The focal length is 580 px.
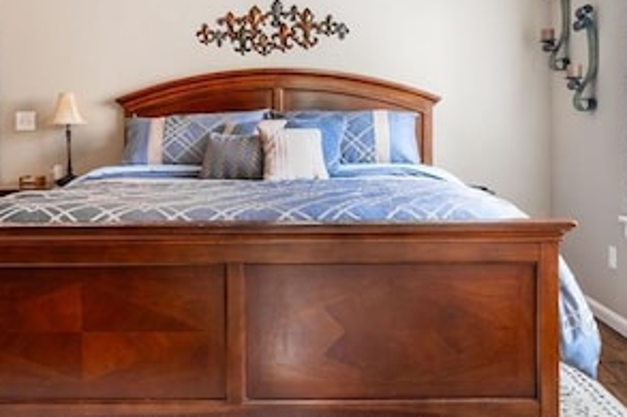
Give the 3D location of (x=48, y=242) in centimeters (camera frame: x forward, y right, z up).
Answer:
(177, -80, -9)

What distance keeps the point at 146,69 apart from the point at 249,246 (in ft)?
7.72

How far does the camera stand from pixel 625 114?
287cm

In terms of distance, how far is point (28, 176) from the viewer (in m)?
3.80

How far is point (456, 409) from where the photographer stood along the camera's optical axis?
1850 millimetres

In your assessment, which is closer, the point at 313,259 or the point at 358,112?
the point at 313,259

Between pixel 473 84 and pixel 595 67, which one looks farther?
pixel 473 84

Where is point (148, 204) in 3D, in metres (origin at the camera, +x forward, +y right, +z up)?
(1.94, -0.55, 0.03)

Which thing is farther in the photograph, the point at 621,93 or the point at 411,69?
the point at 411,69

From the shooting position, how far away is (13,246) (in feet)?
5.82

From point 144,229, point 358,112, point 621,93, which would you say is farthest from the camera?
point 358,112

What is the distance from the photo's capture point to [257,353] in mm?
1843

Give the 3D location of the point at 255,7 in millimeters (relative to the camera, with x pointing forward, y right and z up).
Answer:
(3611, -373, 1308)

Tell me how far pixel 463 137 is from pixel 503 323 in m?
2.14

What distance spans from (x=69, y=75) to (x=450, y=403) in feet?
10.2

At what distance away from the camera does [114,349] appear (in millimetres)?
1832

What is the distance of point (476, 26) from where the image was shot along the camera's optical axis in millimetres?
3664

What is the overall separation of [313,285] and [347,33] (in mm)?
2310

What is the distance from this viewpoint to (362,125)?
3.38m

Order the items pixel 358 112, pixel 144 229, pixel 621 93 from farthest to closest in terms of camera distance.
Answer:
pixel 358 112 → pixel 621 93 → pixel 144 229

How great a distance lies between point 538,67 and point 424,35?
0.76 metres

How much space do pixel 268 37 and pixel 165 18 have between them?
26.8 inches

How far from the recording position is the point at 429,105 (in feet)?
12.1
